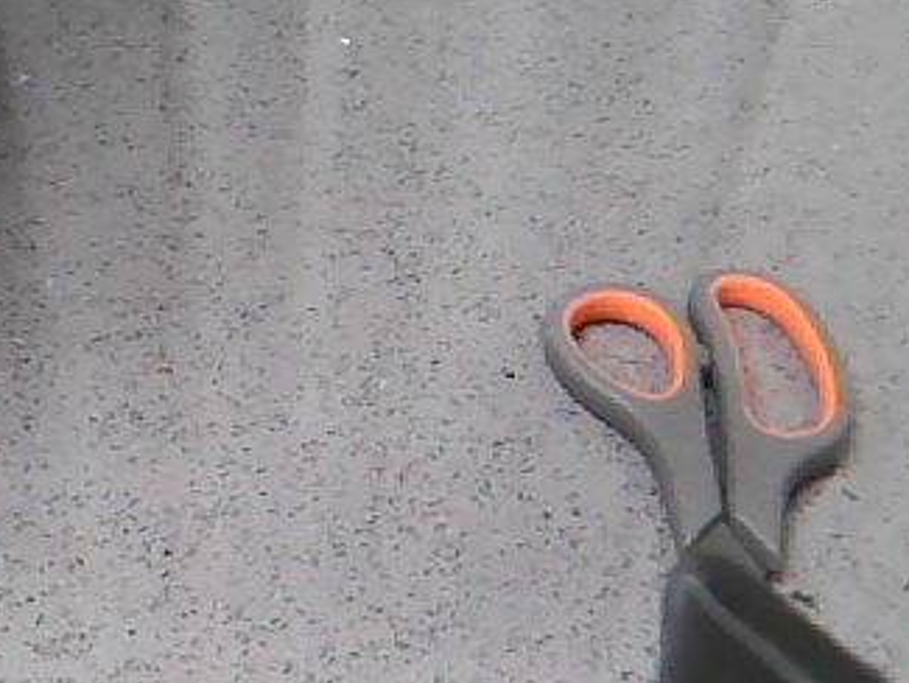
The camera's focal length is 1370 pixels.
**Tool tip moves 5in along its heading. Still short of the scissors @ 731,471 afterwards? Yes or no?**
Yes.

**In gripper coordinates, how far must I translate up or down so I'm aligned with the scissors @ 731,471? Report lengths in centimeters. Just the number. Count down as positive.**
9.3

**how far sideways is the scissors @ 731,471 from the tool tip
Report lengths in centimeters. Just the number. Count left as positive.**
-11.2

